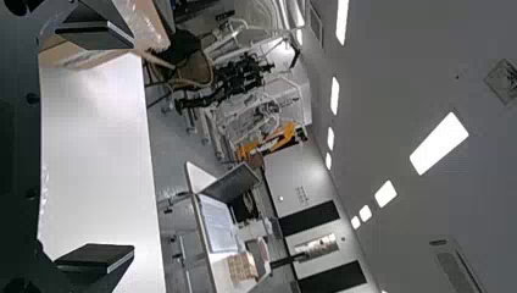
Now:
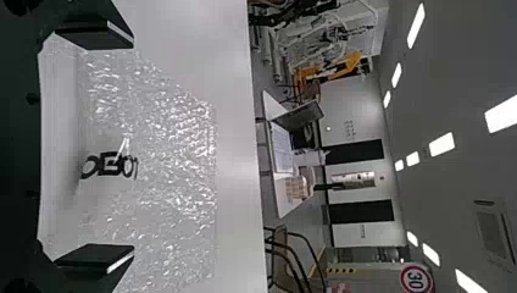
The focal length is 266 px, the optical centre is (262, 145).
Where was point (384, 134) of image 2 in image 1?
[334, 194]
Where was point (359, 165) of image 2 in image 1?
[318, 230]
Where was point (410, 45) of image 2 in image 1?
[334, 112]
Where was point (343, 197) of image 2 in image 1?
[310, 268]
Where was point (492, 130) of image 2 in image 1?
[420, 172]
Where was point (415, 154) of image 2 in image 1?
[366, 208]
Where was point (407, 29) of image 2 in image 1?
[329, 99]
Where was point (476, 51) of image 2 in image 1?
[386, 108]
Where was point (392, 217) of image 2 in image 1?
[363, 280]
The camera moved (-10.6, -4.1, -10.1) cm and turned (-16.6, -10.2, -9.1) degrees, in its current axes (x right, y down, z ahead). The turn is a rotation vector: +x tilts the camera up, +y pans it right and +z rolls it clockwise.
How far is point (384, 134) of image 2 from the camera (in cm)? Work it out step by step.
In image 1: (334, 194)
Lens distortion: small
Corrected for the turn = (334, 194) rotated by (16.6, 10.2, 9.1) degrees = (383, 132)
Parallax in y = 132 - 134 = -2 px, too small to triangulate
Depth ≈ 882.1 cm
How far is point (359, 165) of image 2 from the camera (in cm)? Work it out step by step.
In image 1: (318, 230)
Lens distortion: small
Corrected for the turn = (318, 230) rotated by (16.6, 10.2, 9.1) degrees = (357, 164)
Parallax in x = 357 - 359 = -2 px, too small to triangulate
Depth ≈ 911.1 cm
